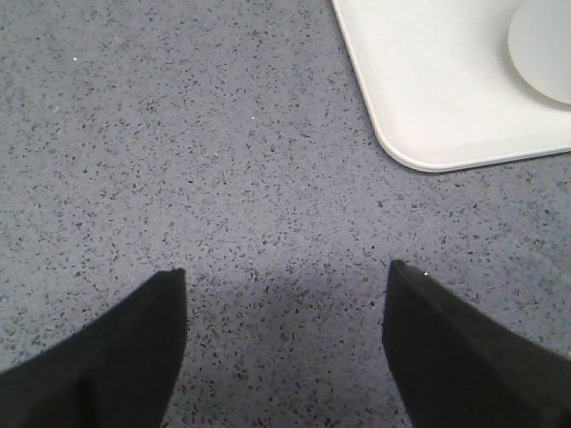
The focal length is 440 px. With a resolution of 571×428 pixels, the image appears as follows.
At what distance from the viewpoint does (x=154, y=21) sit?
32.2 centimetres

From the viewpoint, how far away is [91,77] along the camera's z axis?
0.299 metres

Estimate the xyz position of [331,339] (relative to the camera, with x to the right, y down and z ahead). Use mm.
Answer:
(24, 65, 231)

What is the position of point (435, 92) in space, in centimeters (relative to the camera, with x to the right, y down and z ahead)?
(10.2, -8.3, 29.7)

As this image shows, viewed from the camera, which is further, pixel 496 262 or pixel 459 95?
pixel 459 95

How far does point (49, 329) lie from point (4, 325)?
0.077ft

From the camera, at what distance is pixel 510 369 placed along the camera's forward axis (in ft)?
0.231

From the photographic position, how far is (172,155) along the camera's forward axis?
27.5 cm

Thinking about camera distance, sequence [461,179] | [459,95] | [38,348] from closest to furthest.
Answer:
[38,348]
[461,179]
[459,95]

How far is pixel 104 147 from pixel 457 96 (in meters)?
0.233

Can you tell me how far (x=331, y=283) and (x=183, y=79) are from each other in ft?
0.560

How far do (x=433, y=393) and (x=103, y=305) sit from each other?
0.631ft

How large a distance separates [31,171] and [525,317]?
0.294 metres

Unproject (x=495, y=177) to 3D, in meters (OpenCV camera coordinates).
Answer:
(0.129, -0.022, 0.272)

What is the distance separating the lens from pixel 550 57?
0.272 m

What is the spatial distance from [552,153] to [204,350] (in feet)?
0.781

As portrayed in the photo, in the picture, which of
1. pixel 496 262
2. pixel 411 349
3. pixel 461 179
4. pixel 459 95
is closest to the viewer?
pixel 411 349

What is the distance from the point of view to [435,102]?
29.3 cm

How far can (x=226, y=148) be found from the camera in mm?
277

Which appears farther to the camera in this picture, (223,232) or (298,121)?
(298,121)

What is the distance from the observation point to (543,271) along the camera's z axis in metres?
0.248

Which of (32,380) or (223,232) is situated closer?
(32,380)

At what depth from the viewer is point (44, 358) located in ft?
0.240
